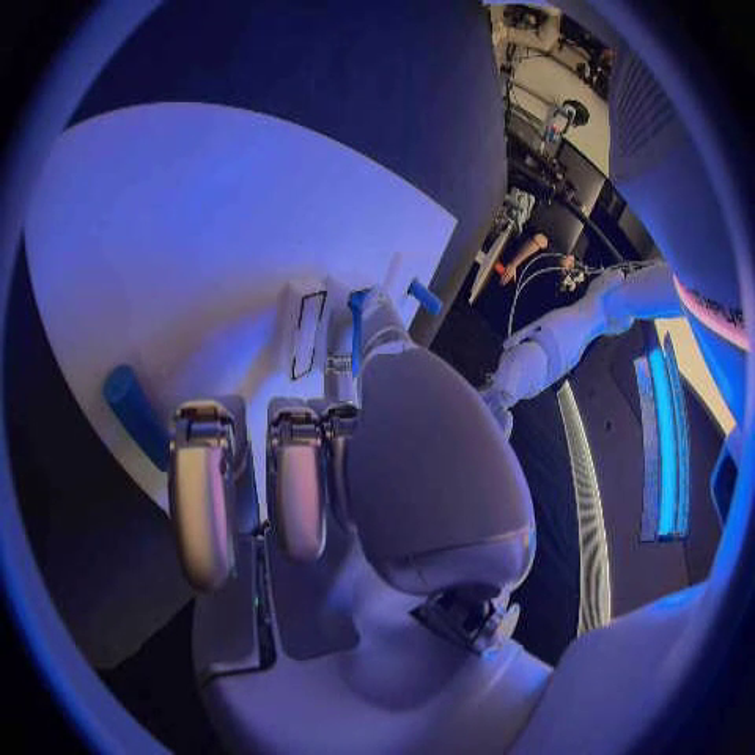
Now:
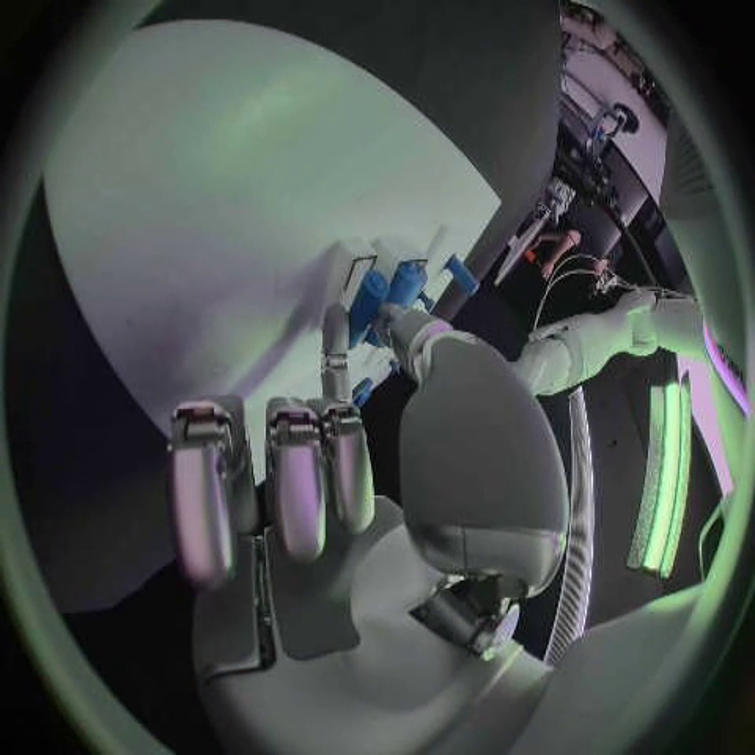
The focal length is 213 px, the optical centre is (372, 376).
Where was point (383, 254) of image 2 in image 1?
[332, 287]
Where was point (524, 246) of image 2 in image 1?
[493, 260]
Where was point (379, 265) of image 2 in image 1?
[330, 299]
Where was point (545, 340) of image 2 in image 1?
[519, 345]
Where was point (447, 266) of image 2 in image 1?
[410, 291]
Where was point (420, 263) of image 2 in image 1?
[373, 291]
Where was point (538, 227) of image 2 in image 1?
[504, 239]
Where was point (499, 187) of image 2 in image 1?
[452, 206]
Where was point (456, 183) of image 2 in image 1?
[404, 210]
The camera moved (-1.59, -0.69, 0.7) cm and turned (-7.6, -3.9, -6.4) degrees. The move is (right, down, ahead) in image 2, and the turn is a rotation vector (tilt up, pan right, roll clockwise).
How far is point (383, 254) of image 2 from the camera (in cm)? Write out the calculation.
Same point in image 1: (332, 287)
Lens distortion: too large to triangulate
Depth by eye ~ 11.9 cm
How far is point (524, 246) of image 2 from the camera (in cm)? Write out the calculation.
Same point in image 1: (493, 260)
Lens distortion: too large to triangulate
Depth by eye ~ 121.7 cm
